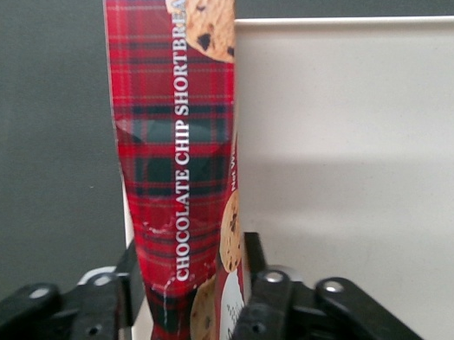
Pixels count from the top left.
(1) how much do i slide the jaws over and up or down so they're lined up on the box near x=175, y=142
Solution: 0.1 cm left / 6.0 cm up
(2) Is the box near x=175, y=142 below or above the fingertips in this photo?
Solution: above
